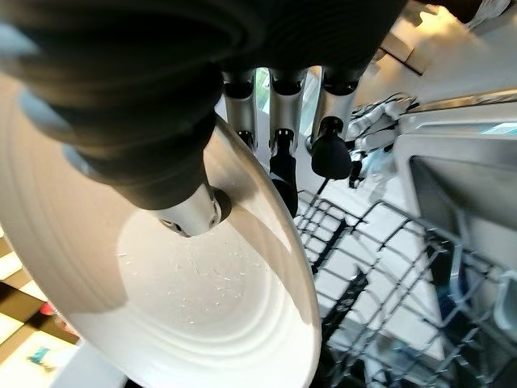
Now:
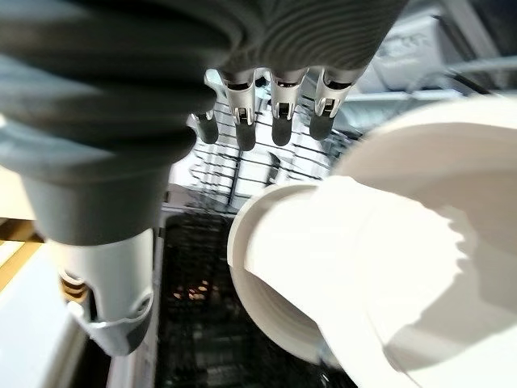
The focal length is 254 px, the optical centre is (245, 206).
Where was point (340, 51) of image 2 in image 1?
on the gripper
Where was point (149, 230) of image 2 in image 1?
on the gripper
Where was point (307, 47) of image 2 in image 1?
on the gripper
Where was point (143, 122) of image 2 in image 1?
on the gripper
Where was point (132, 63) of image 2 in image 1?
on the gripper
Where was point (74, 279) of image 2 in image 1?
moved
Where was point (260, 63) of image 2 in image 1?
on the gripper
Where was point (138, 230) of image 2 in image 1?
on the gripper
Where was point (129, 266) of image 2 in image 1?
moved
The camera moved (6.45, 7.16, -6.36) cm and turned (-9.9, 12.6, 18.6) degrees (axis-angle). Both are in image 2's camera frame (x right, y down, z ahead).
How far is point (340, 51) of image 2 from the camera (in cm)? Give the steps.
Same point in image 1: it moves with the camera, so can't triangulate
Estimated depth ≈ 7.6 cm
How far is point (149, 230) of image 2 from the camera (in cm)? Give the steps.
Same point in image 1: it moves with the camera, so can't triangulate
Estimated depth ≈ 7.0 cm
